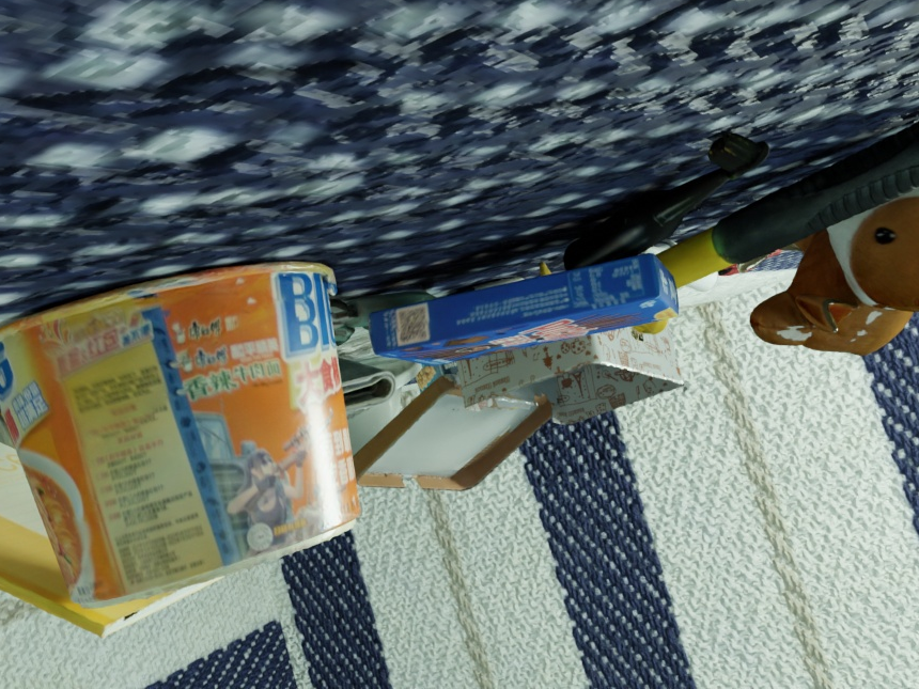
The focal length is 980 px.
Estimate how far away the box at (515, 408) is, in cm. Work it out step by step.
Endpoints: (359, 479), (671, 330)
Actual size ≈ 30.0 cm
Size in pixels = sqrt((671 - 359)^2 + (479 - 330)^2) = 346 px
Distance from the camera = focal length * actual size / size in pixels = 980 * 30.0 / 346 = 85.0 cm
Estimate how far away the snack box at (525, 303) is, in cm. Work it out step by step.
Endpoints: (371, 346), (674, 283)
Actual size ≈ 17.1 cm
Size in pixels = sqrt((674 - 371)^2 + (346 - 283)^2) = 309 px
Distance from the camera = focal length * actual size / size in pixels = 980 * 17.1 / 309 = 54.2 cm
